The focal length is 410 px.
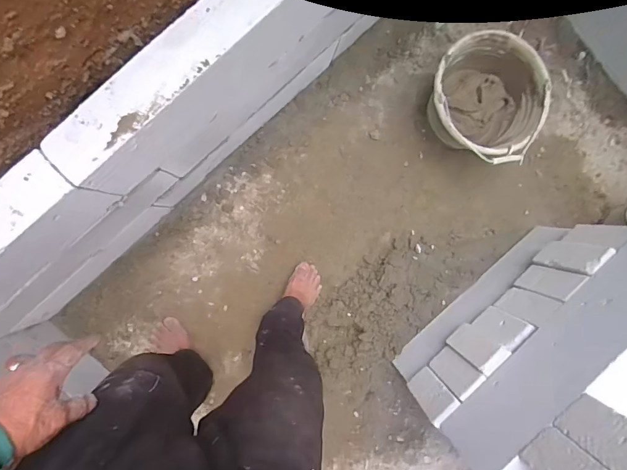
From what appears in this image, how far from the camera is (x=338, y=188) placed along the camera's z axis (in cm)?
120.1

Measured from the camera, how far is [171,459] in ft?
1.43

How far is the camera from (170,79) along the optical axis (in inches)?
21.83

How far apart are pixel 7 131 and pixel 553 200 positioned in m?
1.26

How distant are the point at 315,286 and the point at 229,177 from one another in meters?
0.40

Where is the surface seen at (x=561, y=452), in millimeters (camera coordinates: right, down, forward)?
(361, 318, 613)

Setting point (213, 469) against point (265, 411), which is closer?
point (213, 469)

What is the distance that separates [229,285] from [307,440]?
2.161 ft

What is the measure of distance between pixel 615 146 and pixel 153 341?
147.1cm

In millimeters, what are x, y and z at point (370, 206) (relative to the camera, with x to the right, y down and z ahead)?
(166, -83, 1217)

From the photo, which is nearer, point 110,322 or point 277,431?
point 277,431

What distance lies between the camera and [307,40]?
79.3 cm

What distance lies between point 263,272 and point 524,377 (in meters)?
0.69

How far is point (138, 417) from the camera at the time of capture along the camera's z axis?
510 mm

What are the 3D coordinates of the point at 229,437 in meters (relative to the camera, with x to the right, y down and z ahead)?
(-0.108, 0.260, 0.528)

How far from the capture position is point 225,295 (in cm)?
117.8

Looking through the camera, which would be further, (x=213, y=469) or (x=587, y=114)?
(x=587, y=114)

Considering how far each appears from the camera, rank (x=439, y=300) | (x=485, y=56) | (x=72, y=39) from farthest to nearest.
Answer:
1. (x=439, y=300)
2. (x=485, y=56)
3. (x=72, y=39)

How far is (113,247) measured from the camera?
0.98m

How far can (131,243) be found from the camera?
3.535 ft

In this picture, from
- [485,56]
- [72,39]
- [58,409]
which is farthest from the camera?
[485,56]

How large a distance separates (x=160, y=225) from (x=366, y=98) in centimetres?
68.4

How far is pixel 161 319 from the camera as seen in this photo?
1144 millimetres
